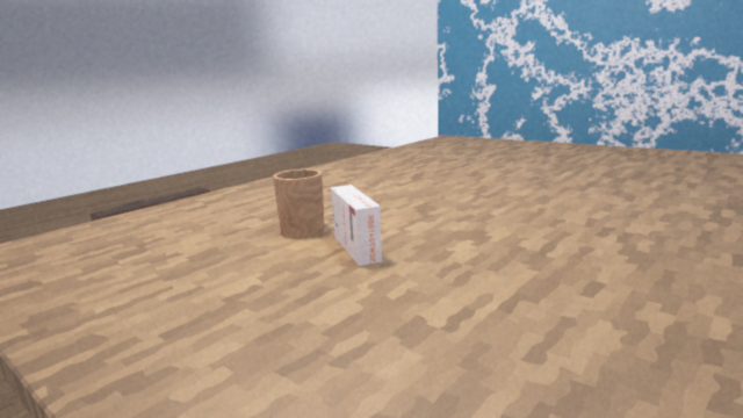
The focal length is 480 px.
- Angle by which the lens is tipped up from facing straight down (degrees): 73 deg
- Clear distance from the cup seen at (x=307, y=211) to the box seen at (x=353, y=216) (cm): 1.9 cm
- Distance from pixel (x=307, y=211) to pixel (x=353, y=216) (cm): 10.0 cm
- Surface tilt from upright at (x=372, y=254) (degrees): 0 deg
